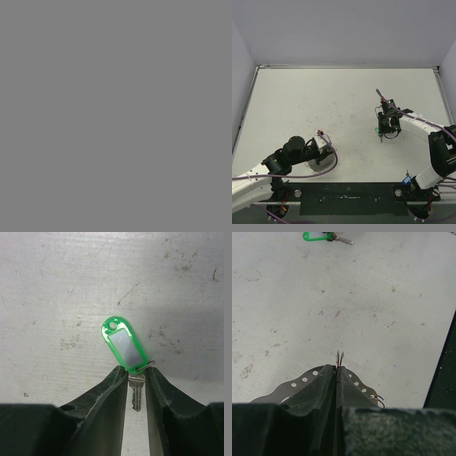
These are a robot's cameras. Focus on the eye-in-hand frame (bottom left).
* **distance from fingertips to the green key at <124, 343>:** 2.1 cm
